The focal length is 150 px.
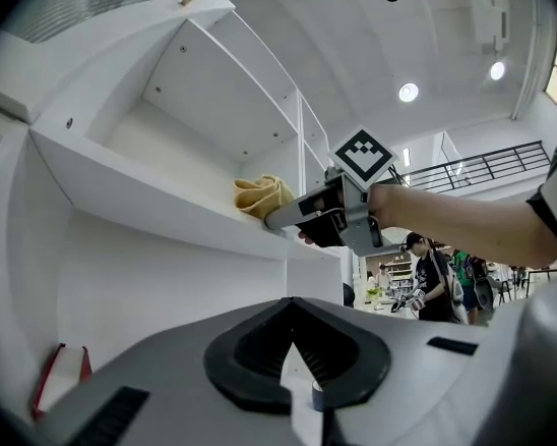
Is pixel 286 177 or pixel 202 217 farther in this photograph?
pixel 286 177

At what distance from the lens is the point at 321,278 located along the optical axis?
54.4 cm

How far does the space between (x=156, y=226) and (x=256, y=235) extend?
179mm

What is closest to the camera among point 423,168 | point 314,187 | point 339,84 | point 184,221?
point 184,221

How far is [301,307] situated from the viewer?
0.094 m

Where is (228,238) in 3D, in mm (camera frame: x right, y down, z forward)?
(-97, 30, 287)

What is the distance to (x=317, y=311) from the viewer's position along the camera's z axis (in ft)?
0.280

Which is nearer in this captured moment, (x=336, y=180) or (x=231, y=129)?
(x=336, y=180)

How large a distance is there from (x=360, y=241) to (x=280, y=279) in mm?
493

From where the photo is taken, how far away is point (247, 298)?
46.5 centimetres

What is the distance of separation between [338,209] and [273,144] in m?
0.360

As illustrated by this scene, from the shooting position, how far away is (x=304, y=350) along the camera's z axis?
0.289ft

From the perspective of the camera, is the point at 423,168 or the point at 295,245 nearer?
the point at 295,245

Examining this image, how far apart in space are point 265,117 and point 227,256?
40.2 cm

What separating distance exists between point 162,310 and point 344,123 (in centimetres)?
450.6

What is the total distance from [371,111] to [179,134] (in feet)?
14.016

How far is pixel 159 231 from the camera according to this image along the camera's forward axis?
266 millimetres

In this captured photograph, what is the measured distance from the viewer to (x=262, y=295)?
519 millimetres

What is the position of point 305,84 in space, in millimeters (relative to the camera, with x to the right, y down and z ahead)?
(528, -2928, 2513)

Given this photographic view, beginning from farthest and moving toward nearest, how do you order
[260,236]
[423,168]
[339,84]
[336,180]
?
[423,168], [339,84], [260,236], [336,180]

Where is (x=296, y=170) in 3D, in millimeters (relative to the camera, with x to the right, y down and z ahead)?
(44, -131, 368)

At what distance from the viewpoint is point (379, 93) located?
2359mm

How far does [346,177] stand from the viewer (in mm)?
161
